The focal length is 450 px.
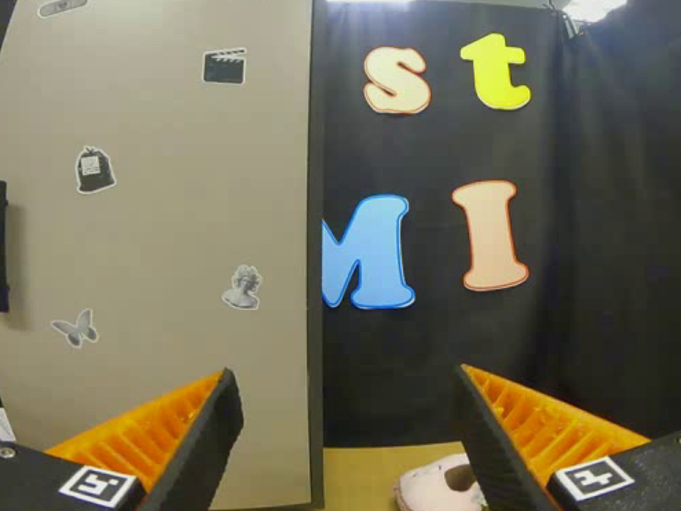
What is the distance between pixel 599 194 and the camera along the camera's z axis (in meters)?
0.926

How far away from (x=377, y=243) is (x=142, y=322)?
731 millimetres

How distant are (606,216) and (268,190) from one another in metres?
0.889

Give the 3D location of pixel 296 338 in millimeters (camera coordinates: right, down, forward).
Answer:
(-34, 75, 342)

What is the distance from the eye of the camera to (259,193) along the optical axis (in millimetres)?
332

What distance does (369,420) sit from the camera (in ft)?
3.211

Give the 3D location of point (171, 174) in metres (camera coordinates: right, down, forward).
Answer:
(-0.135, -0.069, 0.326)

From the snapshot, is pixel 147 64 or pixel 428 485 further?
pixel 428 485

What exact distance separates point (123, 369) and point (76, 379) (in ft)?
0.170

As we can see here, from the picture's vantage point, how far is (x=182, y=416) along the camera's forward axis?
5.05 inches

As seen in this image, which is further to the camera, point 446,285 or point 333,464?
point 446,285

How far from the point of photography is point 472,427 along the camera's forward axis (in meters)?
0.135

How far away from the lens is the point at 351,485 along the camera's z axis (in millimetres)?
734

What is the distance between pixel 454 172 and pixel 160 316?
2.831 feet

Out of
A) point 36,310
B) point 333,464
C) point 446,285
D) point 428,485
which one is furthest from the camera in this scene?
point 446,285

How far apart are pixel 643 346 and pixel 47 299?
1005mm

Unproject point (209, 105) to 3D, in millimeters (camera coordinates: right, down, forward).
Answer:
(-107, -134, 324)

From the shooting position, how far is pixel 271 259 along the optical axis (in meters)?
0.336

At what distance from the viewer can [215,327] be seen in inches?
13.14

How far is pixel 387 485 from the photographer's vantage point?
72.8cm

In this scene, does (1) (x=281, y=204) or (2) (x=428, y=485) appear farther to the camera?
(2) (x=428, y=485)

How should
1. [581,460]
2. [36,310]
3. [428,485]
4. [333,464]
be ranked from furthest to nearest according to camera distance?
[333,464] → [428,485] → [36,310] → [581,460]

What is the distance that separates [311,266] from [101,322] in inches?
7.29
